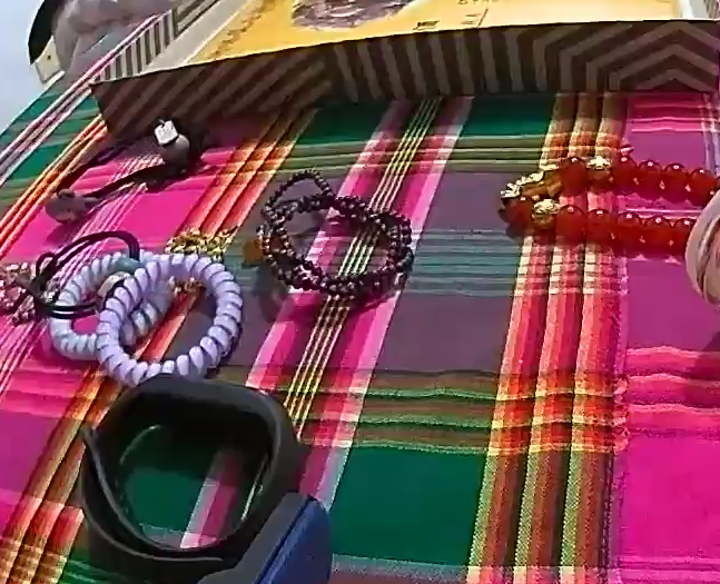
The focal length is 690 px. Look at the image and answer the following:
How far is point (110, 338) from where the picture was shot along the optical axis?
21.7 centimetres

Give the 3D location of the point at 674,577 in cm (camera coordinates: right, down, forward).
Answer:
(6.5, 6.2, 12.7)

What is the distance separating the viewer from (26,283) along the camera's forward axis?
0.270 meters

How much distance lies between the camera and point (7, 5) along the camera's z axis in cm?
139.5

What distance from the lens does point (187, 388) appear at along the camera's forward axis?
186 mm

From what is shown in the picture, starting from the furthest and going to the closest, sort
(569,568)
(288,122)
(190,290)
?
1. (288,122)
2. (190,290)
3. (569,568)

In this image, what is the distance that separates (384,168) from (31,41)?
96.3 centimetres

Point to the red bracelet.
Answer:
(635,230)

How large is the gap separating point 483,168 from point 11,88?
5.182 ft

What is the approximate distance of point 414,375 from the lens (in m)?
0.189

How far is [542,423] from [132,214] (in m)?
0.215

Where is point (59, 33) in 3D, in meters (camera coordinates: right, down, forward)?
(-0.478, -0.383, 0.923)

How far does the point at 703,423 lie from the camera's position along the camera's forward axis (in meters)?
0.152

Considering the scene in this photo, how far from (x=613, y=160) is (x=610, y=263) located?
1.88 inches

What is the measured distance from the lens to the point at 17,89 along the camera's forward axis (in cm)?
148.3

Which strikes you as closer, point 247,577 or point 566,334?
point 247,577

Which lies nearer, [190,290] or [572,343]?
[572,343]

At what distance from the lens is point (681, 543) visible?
0.432ft
